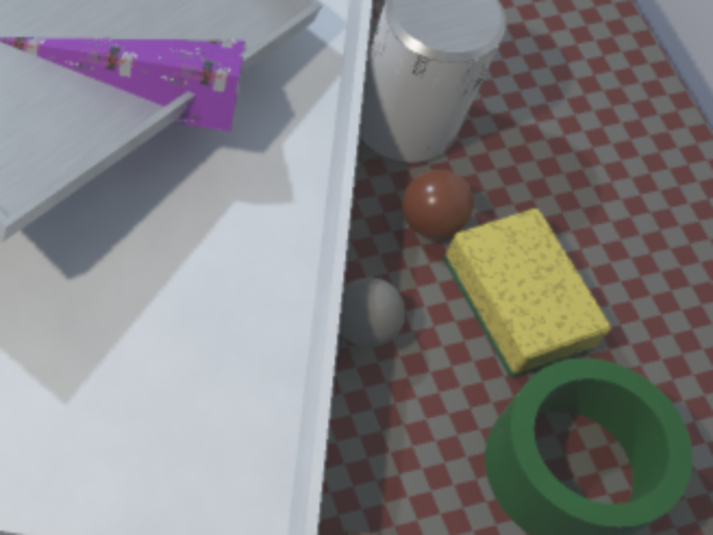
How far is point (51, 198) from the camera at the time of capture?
0.648 metres

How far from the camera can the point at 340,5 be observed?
877 millimetres

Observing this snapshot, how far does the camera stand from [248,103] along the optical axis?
0.816 metres

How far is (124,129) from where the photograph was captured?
70.9 cm

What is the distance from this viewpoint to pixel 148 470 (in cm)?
66.4

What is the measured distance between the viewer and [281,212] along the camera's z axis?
775 mm

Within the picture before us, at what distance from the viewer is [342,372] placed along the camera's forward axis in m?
0.727

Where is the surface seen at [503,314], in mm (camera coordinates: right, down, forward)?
(87, 29, 736)

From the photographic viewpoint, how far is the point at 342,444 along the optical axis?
0.702 m

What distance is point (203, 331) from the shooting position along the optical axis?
718 mm
